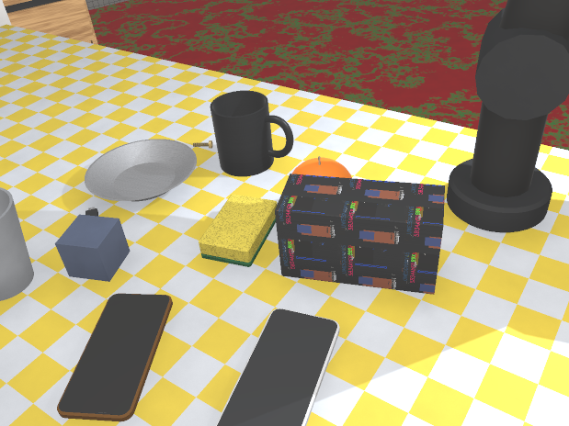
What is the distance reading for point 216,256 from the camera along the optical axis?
2.028 ft

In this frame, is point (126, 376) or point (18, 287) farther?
point (18, 287)

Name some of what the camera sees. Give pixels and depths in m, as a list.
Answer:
- box (360, 231): 0.530 m
- sponge (239, 230): 0.620 m
- plate (141, 170): 0.775 m
- phone (117, 359): 0.513 m

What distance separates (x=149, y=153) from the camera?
2.607 feet

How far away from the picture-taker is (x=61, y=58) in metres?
1.145

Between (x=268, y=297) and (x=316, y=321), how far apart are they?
65mm

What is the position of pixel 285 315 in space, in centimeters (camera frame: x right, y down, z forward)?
(0.1, 10.0, 54.0)

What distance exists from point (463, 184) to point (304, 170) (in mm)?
185

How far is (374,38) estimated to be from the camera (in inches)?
108.35

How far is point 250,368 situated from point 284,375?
3.1 cm

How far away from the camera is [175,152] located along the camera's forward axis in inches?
30.89

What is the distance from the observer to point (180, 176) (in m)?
0.744

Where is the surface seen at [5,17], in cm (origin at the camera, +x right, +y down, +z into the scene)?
(-67.7, -47.3, 134.3)

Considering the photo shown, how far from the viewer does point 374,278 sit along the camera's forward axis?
0.563 meters

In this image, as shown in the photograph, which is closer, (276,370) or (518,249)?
(276,370)

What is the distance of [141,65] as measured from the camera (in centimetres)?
108.2

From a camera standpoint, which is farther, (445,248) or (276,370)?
(445,248)

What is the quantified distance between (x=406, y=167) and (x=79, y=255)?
1.384ft
